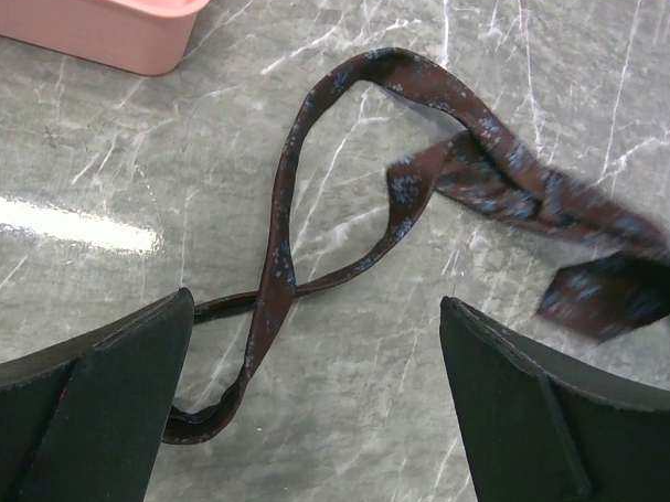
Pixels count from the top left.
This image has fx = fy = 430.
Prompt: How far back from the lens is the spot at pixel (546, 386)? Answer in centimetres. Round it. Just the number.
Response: 8

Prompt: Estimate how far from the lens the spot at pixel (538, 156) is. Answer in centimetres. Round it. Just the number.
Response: 44

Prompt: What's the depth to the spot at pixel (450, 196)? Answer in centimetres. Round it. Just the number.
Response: 37

